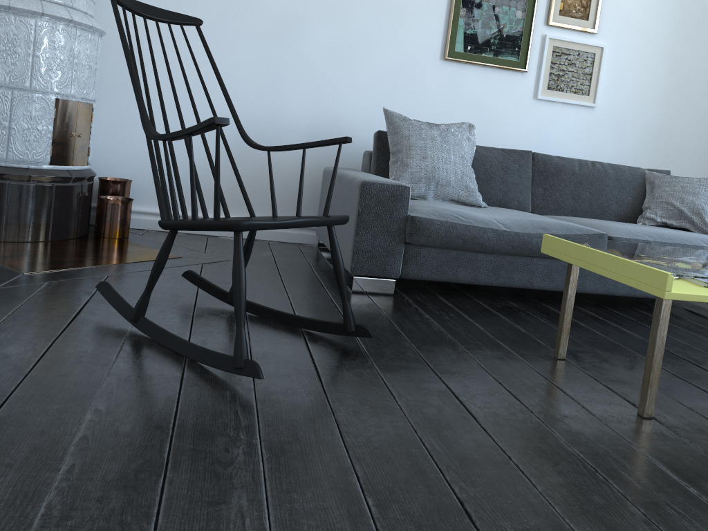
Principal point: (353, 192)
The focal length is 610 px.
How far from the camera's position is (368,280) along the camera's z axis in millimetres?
2592

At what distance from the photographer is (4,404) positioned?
124 centimetres

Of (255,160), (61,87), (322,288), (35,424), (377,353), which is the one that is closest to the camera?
(35,424)

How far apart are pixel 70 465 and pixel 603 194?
3.21 meters

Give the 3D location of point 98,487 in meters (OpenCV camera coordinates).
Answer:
(-0.42, 0.49, 1.01)

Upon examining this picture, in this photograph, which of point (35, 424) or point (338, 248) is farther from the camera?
point (338, 248)

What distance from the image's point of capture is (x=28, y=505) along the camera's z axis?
938 millimetres

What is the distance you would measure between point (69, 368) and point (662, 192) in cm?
323

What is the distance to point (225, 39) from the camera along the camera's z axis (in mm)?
3474

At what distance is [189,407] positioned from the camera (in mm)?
1332

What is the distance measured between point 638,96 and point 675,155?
19.7 inches

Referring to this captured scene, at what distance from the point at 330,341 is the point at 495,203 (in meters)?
1.80

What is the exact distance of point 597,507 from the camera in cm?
113

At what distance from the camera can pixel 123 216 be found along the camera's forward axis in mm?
3106

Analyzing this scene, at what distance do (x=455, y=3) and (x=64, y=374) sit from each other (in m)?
3.08

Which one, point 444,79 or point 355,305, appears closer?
point 355,305

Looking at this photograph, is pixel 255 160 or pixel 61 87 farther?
pixel 255 160

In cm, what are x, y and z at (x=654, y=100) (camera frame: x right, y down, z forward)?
(201, -62, 408)

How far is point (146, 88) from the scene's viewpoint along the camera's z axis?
6.31 ft

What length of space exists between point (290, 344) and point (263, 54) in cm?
214

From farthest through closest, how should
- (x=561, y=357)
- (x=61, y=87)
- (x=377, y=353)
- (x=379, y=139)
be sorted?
(x=379, y=139) > (x=61, y=87) > (x=561, y=357) > (x=377, y=353)

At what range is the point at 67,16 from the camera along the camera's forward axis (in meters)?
2.76

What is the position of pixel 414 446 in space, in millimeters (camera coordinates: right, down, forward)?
(128, 534, 1283)
